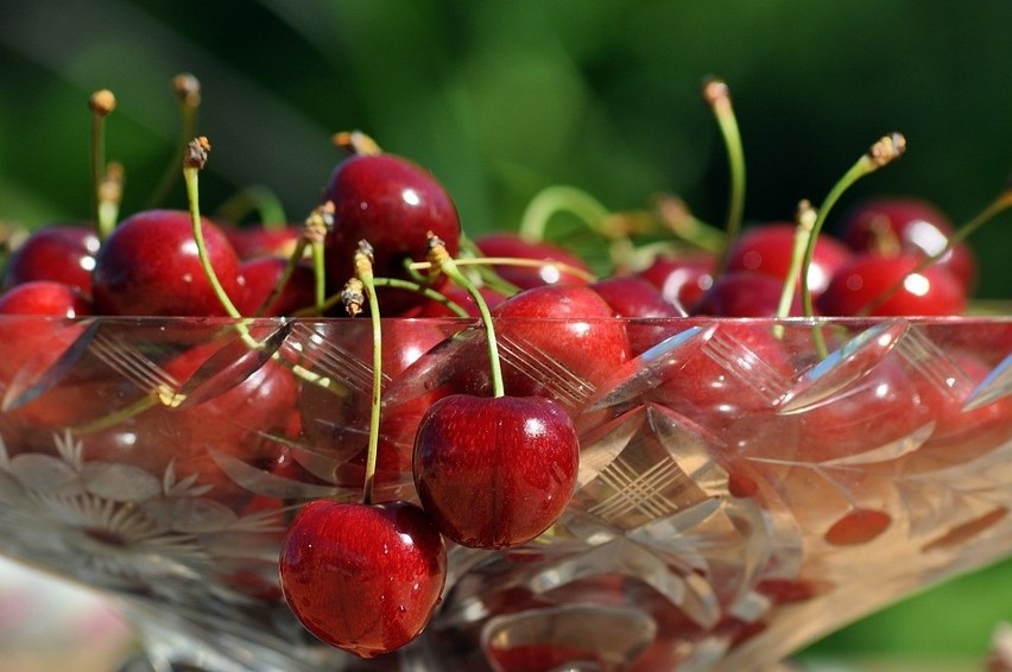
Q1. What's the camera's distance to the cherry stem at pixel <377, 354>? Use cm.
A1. approximately 26.4 cm

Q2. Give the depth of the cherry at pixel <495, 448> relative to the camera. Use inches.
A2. approximately 10.0 in

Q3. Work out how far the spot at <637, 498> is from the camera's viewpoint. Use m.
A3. approximately 0.279 m

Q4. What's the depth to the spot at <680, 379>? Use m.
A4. approximately 0.270 m

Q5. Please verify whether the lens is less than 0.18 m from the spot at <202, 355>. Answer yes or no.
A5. no

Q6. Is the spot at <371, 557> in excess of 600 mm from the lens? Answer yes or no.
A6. no

